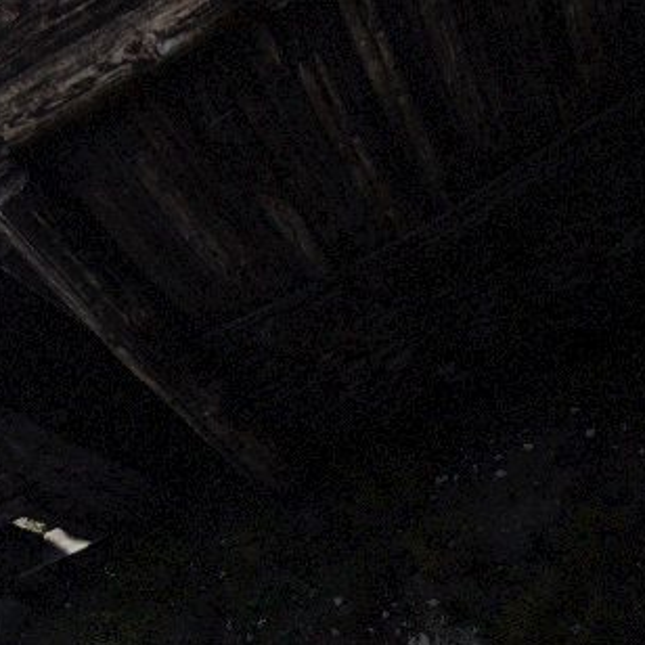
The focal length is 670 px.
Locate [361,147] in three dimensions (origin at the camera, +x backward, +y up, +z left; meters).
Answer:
(-5.40, 1.32, -0.34)

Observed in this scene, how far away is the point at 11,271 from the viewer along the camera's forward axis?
225 inches

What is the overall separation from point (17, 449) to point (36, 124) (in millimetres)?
3496

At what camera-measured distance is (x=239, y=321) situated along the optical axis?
20.7ft

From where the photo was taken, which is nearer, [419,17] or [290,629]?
[419,17]

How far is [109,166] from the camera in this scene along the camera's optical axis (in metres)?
5.32

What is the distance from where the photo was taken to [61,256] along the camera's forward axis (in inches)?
214

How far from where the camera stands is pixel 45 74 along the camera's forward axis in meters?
4.82

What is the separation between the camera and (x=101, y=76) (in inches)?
188

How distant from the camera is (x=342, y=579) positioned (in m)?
6.73

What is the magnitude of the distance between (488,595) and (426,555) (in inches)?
28.6

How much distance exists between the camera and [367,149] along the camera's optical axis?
5.41 meters

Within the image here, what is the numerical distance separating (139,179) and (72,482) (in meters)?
3.67

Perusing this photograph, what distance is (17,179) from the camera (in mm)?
5212

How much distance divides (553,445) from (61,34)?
5338mm

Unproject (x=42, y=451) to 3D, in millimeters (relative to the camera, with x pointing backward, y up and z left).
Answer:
(-7134, -1380, 2834)

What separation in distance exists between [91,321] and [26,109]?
1.71 m

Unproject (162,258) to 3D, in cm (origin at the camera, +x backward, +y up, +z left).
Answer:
(-586, 49, 129)

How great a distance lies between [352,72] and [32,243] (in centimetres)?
267
